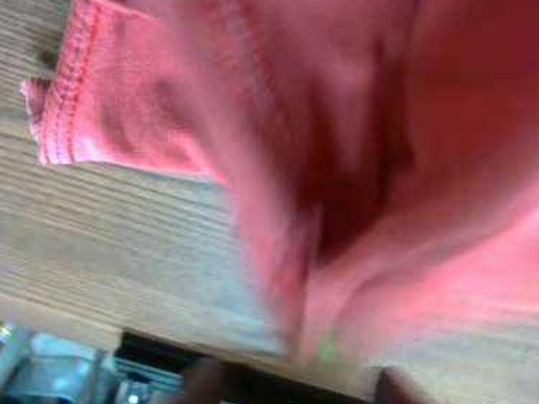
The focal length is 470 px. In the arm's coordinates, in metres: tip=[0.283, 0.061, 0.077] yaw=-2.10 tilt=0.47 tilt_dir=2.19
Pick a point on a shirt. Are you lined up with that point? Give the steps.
Shirt: at (486, 131)
Where the gripper would land: (352, 132)
Offset right in the picture: about 0.038 m
Offset up in the picture: about 0.008 m
Picture right, in the arm's axes = (cos(yaw), sin(yaw)) = (cos(-2.10), sin(-2.10)) = (-0.505, -0.863)
Picture up, in the arm's axes = (-sin(yaw), cos(yaw)) = (0.863, -0.505)
Move = offset right * picture right + offset up * picture up = 0.038 * (-0.505, -0.863) + 0.008 * (0.863, -0.505) = (-0.012, -0.037) m
New position = tip + move = (0.283, 0.061) + (-0.012, -0.037) = (0.271, 0.024) m
Length of the move = sqrt((-0.012)^2 + (-0.037)^2) = 0.039 m
Lined up (within 0.02 m)? 0.039 >= 0.02, so no
